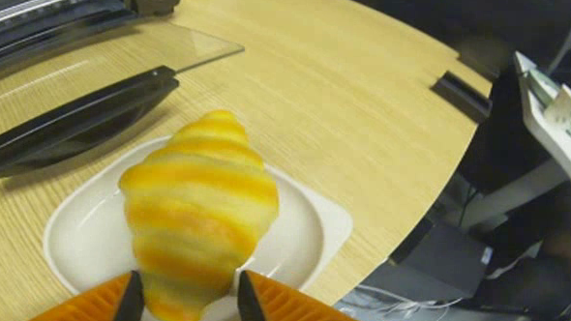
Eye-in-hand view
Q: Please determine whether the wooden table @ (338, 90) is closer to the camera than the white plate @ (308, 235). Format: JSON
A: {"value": false}
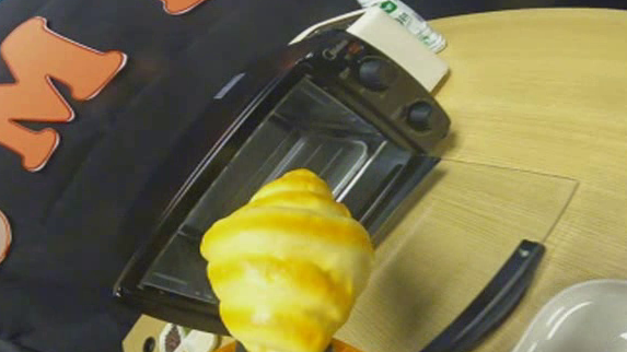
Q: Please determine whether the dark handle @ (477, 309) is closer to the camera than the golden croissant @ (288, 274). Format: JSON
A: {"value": false}
